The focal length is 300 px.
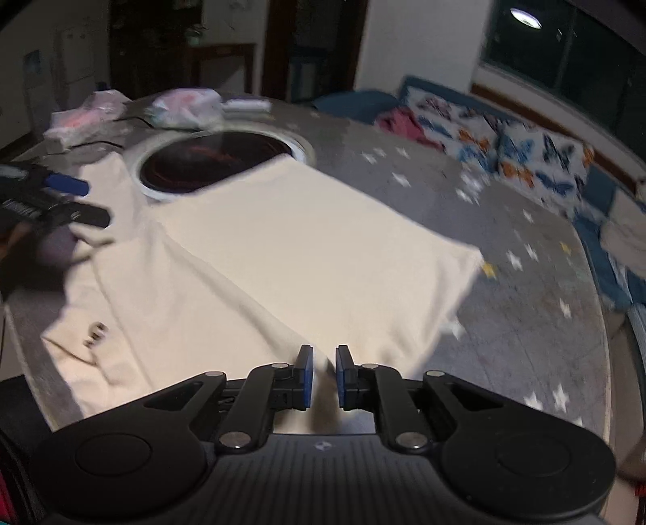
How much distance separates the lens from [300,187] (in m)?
0.340

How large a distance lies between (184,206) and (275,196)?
10.0cm

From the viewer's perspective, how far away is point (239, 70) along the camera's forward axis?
2.094m

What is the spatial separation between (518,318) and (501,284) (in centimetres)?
4.5

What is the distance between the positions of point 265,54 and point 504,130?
1.922 metres

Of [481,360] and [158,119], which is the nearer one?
[481,360]

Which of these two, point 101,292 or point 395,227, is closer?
point 101,292

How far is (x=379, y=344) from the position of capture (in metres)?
0.203

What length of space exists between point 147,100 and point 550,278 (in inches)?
39.52

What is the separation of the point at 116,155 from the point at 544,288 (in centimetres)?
63.7

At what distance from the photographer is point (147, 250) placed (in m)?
0.227

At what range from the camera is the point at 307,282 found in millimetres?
236

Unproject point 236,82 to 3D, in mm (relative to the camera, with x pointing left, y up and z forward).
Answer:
(777, 1760, 2185)

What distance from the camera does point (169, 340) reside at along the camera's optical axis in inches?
7.04

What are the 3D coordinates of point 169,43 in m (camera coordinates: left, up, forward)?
(1.772, 2.733, 2.298)

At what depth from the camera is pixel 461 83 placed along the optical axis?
147.7cm

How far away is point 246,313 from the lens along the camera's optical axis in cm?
20.1

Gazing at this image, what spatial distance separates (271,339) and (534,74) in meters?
2.808

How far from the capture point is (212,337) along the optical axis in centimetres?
18.6

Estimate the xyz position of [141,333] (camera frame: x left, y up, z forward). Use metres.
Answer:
(0.124, -0.037, 0.176)

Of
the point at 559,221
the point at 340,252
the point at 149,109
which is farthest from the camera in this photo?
the point at 149,109

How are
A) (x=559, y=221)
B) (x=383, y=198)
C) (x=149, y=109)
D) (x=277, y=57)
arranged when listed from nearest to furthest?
1. (x=383, y=198)
2. (x=559, y=221)
3. (x=149, y=109)
4. (x=277, y=57)

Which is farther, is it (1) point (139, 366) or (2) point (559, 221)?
(2) point (559, 221)
